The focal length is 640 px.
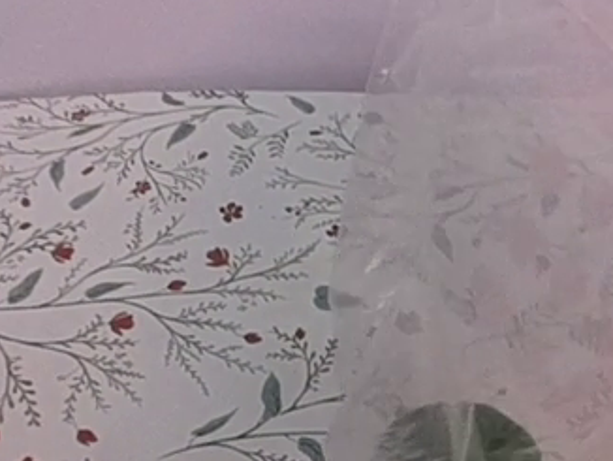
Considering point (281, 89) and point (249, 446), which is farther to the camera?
point (281, 89)

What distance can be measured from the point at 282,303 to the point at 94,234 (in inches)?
5.53

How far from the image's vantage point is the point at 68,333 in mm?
367

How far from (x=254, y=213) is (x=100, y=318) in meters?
0.125

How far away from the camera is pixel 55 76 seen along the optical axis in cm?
51.9

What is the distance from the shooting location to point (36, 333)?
0.367 m

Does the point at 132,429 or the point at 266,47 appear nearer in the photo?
the point at 132,429

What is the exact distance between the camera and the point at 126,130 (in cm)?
49.1

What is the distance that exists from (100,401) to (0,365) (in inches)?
2.82

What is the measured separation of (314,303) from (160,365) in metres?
0.099

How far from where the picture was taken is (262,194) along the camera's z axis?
1.460 feet

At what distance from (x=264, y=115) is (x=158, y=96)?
9.3 cm

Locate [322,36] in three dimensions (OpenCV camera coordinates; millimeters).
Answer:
(10, -159, 512)

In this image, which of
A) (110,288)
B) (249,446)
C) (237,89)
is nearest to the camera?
(249,446)

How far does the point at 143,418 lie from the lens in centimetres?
33.3

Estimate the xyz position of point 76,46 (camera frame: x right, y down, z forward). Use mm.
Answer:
(-195, -153, 502)

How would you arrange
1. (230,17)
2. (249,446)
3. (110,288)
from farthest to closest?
(230,17), (110,288), (249,446)

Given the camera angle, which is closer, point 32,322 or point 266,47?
point 32,322

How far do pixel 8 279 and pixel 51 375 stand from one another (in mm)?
84

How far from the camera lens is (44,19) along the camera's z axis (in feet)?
1.572

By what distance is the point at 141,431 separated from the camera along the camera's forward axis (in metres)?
0.327

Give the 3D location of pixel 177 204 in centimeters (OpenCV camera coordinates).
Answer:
(-8.9, -1.9, 43.9)

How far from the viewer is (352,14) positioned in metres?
0.497
